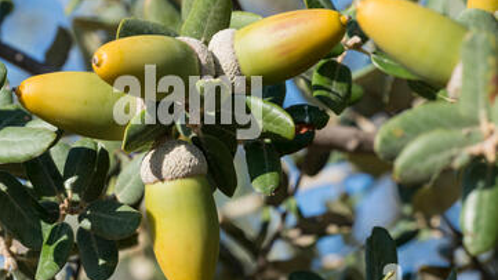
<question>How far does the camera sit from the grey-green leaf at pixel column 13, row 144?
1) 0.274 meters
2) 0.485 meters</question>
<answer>1)</answer>
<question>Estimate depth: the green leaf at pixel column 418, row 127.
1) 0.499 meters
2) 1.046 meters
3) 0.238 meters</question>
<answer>3)</answer>
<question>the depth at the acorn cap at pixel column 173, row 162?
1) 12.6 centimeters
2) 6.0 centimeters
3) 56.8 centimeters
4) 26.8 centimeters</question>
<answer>4)</answer>
